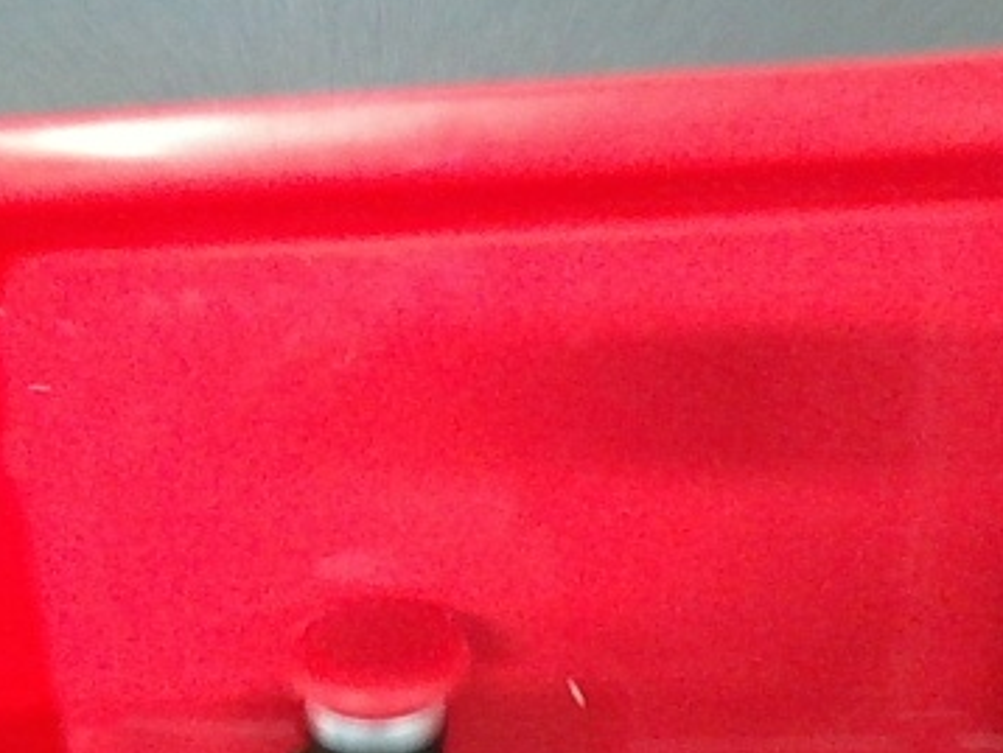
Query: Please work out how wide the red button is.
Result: Roughly 0.04 m
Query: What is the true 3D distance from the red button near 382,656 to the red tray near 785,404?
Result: Roughly 0.10 m
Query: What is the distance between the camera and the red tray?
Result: Roughly 0.21 m
